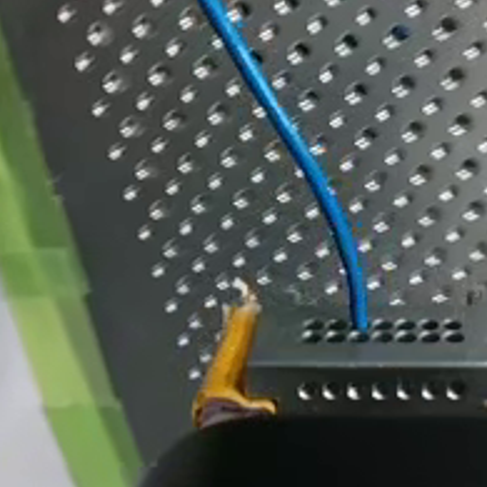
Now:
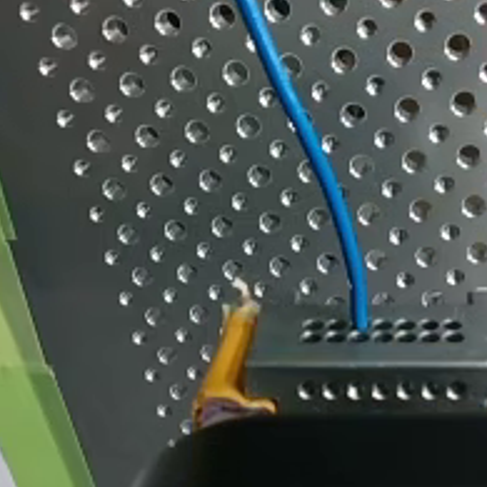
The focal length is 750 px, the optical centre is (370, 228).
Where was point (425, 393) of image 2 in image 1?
moved
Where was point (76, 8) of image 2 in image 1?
[142, 101]
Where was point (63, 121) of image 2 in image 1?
[130, 192]
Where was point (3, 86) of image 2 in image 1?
[79, 166]
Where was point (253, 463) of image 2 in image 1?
on the gripper
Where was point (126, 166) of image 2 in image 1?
[184, 227]
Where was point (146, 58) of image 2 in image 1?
[201, 139]
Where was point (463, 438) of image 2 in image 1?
on the gripper
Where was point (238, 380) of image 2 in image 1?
on the gripper
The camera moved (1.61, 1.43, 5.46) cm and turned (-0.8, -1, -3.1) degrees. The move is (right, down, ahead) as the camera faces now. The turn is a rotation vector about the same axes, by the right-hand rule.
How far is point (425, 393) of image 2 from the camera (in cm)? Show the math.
Same point in image 1: it moved, so can't triangulate
Depth ~ 11.2 cm
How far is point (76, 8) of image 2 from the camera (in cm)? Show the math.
Same point in image 1: (142, 101)
Lens distortion: small
With the camera's turn undone = (142, 101) rotated by (0.8, 1, 3.1) degrees = (163, 79)
Shift in x = 163 - 76 = 87 px
Pixels from centre = 163 - 370 = -207 px
Depth = (focal length * move right - pixels from centre * move ahead) / shift = (750 * 1.61 - (-207) * 5.46) / 87 = (1207.5 - (-1130.22)) / 87 = 2337.72 / 87 = 26.9 cm
